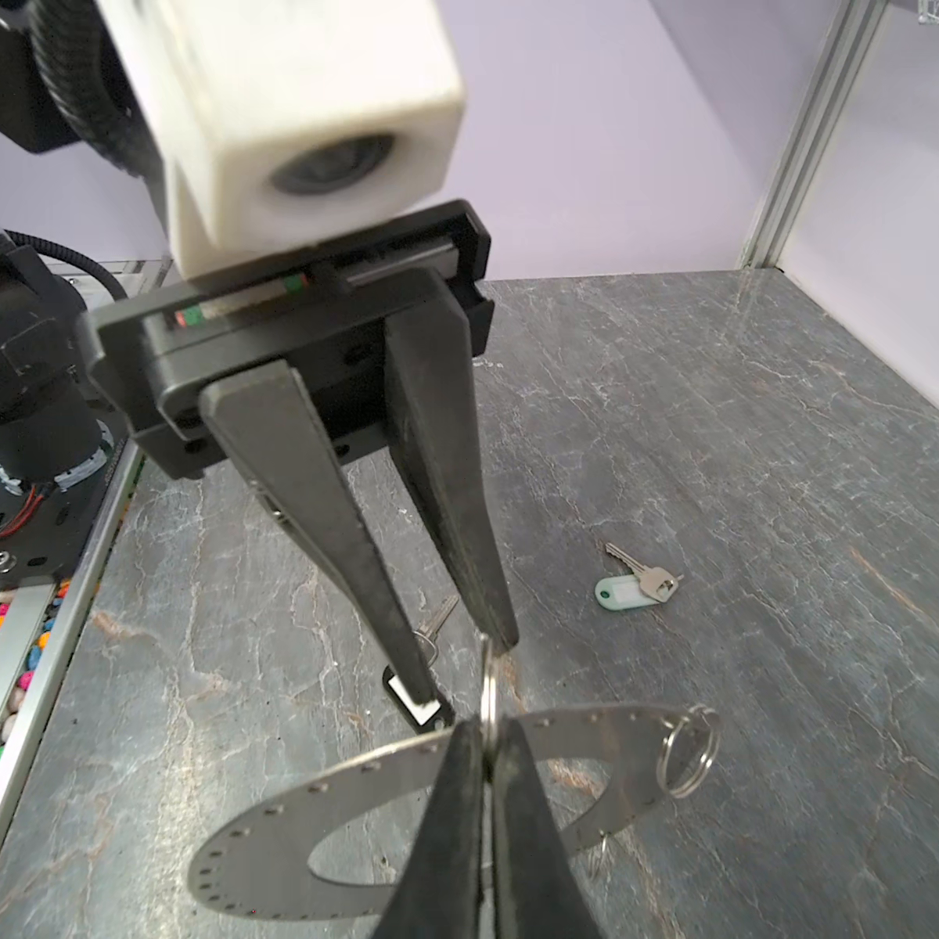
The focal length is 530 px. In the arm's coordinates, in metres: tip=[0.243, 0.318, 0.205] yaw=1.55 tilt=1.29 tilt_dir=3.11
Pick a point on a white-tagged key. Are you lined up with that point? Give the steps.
White-tagged key: pixel (655, 581)
Spot straight below the gripper: (476, 752)
Error right in the image: about 0.128 m
Error up in the image: about 0.165 m
Image right, in the arm's axes = (cos(yaw), sin(yaw)) = (cos(1.55), sin(1.55)) = (0.021, 1.000)
Image up, in the arm's axes = (-sin(yaw), cos(yaw)) = (-1.000, 0.021)
Move = error right * image right + error up * image up = 0.128 * (0.021, 1.000) + 0.165 * (-1.000, 0.021) = (-0.162, 0.131) m
Target = tip + move = (0.243, 0.318) + (-0.162, 0.131) = (0.081, 0.449) m
Length of the move = sqrt((-0.162)^2 + 0.131^2) = 0.208 m
Lined up (within 0.02 m)? 0.208 >= 0.02, so no
